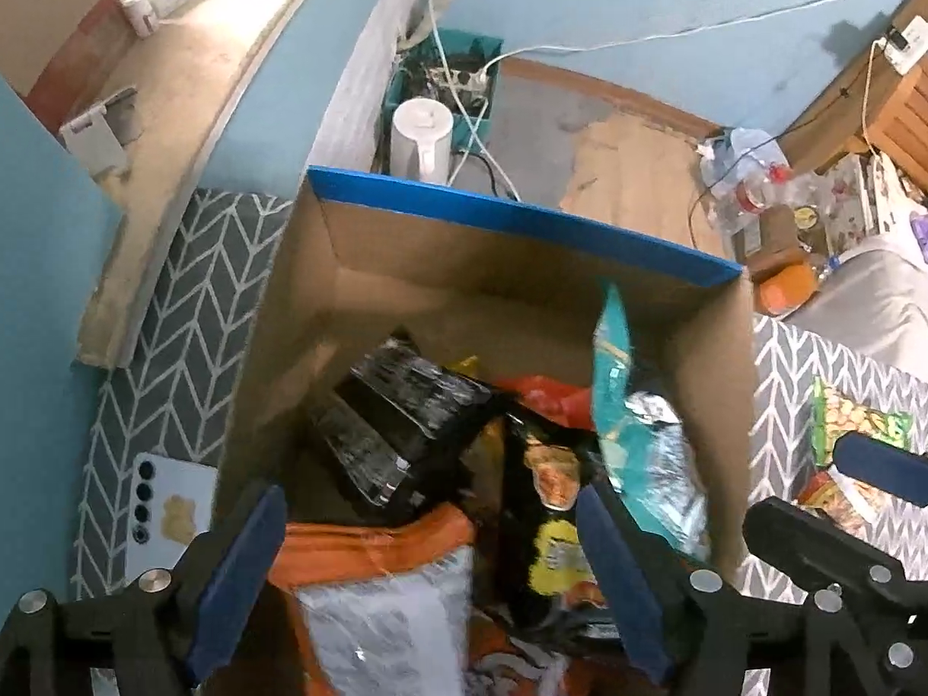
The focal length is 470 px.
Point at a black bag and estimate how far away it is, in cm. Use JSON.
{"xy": [393, 435], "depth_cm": 19.3}
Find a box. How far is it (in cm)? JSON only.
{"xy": [530, 222], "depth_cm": 20.4}
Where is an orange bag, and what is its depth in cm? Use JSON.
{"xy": [386, 672], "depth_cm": 12.3}
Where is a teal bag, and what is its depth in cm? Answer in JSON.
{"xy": [637, 428], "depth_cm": 17.7}
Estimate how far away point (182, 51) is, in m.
0.30
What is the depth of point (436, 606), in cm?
13.6
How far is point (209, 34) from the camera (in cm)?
30.9
